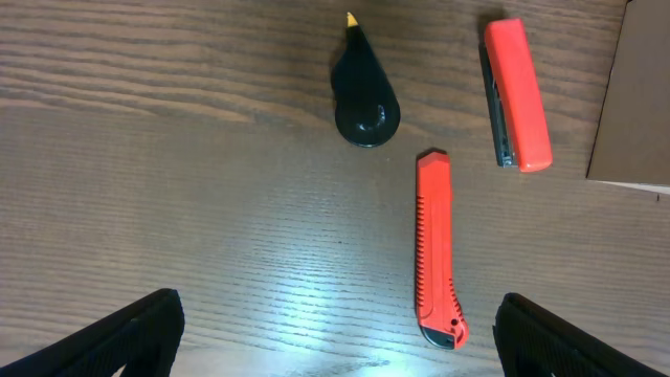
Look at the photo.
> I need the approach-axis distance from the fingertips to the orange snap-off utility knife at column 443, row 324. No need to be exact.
The orange snap-off utility knife at column 443, row 324 is 11 cm ahead.
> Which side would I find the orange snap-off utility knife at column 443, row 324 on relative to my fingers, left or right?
Right, as far as I can tell.
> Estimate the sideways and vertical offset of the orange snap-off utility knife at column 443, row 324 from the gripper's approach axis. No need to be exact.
To center the orange snap-off utility knife at column 443, row 324 on the tool axis, the gripper moves 8 cm right and 13 cm down.
